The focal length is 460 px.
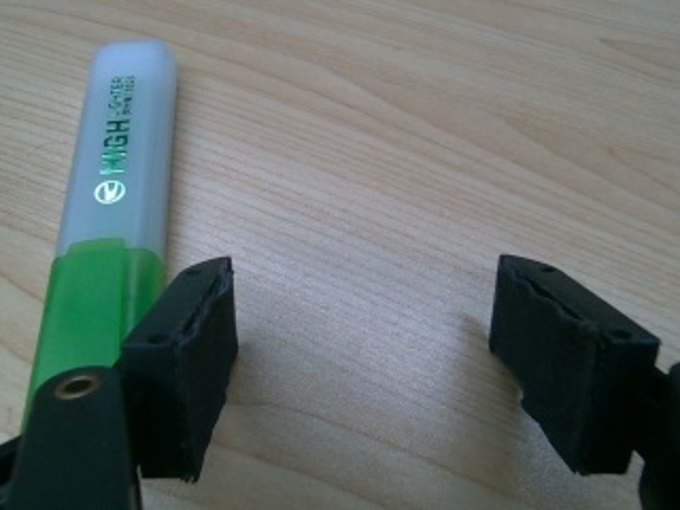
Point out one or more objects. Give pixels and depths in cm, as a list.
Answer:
- highlighter (109, 213): 10.8 cm

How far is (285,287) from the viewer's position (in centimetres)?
11.5

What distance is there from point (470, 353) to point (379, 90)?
9.2 centimetres

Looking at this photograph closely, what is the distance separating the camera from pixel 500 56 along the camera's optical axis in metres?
0.164

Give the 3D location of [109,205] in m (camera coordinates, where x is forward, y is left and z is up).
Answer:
(0.109, 0.056, 0.012)

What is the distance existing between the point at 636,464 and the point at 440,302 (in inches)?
1.92

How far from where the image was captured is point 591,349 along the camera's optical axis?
6.4cm

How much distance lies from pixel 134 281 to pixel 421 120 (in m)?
0.098

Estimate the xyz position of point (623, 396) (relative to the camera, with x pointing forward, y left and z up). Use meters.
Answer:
(0.064, -0.039, -0.019)

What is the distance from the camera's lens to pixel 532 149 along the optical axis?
14.1 centimetres

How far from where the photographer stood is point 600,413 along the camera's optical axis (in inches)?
2.58

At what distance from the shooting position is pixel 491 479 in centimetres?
9.4

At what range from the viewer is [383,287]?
0.116 metres

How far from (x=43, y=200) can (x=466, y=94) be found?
0.133 metres

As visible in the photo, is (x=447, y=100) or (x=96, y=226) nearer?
(x=96, y=226)

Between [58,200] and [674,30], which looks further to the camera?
[674,30]

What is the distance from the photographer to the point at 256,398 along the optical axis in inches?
3.97

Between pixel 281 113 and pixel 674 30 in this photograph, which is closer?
pixel 281 113
